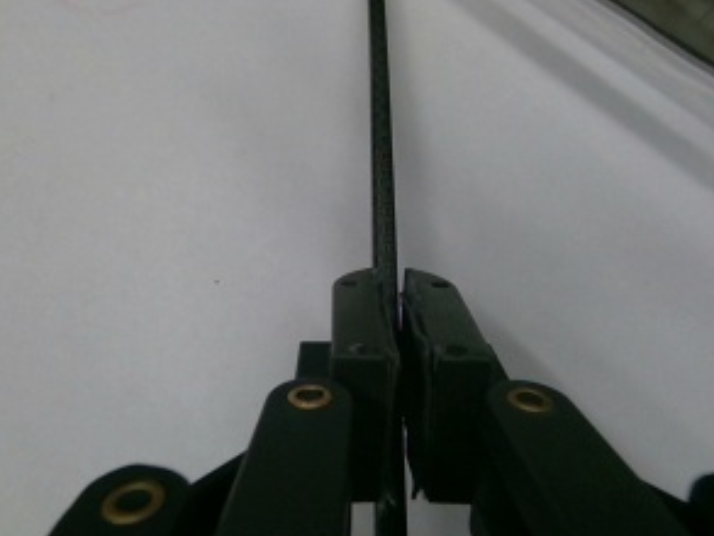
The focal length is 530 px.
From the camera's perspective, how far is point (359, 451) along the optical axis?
7.4 cm

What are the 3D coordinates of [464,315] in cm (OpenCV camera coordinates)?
(1.7, 0.7, 8.4)

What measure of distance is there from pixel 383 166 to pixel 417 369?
0.07m

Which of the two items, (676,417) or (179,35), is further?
(179,35)

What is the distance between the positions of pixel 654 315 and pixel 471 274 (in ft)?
0.14

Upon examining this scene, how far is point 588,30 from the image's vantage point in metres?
0.16

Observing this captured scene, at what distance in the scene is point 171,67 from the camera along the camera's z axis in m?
0.15

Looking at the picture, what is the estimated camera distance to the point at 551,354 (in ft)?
0.41

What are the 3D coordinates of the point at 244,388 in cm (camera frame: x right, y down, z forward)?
(-2.6, 2.8, 12.2)

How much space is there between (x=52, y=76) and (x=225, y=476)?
14.4 cm

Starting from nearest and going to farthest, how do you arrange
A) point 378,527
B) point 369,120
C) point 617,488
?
point 617,488 < point 378,527 < point 369,120

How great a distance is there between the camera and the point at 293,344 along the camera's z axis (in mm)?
126

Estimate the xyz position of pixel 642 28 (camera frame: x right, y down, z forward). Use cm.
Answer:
(8.3, -7.0, 15.7)

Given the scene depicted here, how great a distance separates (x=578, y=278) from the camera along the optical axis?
13.1cm

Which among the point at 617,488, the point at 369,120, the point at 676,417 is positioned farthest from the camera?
the point at 369,120

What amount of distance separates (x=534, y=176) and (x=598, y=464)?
3.78 inches

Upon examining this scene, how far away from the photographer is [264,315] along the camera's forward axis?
12.9cm

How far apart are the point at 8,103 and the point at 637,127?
0.585ft

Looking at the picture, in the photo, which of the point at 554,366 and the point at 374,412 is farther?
the point at 554,366

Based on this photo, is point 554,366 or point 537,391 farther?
point 554,366

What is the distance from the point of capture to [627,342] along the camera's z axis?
12.5cm

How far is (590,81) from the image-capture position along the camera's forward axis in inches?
5.93

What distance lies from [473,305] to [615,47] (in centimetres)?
9.0
